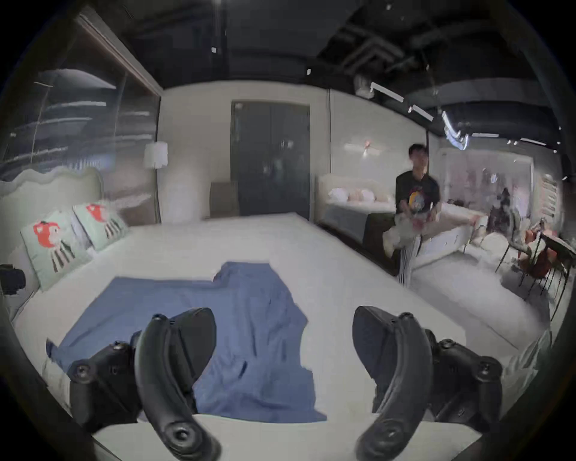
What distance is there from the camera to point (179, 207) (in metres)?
2.578

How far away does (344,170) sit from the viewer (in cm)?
321.8

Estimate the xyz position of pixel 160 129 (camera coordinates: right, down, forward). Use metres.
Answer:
(-2.260, -1.801, 2.103)

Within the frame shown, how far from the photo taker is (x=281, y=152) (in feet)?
9.319

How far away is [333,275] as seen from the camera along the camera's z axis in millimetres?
542

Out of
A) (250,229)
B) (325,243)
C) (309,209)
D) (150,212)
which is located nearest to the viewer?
(325,243)

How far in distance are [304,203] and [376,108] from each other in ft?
9.765

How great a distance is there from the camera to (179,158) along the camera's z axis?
2370mm

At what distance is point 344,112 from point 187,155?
3.139 metres

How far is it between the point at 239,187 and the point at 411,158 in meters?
2.541

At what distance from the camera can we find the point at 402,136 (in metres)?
3.335

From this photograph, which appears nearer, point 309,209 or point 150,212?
point 150,212

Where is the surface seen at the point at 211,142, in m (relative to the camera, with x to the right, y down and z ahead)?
(-1.298, -1.520, 2.463)

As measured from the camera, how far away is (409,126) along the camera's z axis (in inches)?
130.19

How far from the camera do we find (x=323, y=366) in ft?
0.771

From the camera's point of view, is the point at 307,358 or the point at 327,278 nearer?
the point at 307,358

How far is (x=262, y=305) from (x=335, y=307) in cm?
18.3

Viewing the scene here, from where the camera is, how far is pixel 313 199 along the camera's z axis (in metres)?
3.246

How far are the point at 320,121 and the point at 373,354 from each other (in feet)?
11.708

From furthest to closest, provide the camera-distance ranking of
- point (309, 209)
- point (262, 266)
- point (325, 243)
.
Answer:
point (309, 209), point (325, 243), point (262, 266)

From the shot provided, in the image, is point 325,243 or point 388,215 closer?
point 325,243

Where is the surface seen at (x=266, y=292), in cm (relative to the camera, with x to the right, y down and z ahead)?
(-6.0, 16.8, 44.7)

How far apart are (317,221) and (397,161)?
2.695m
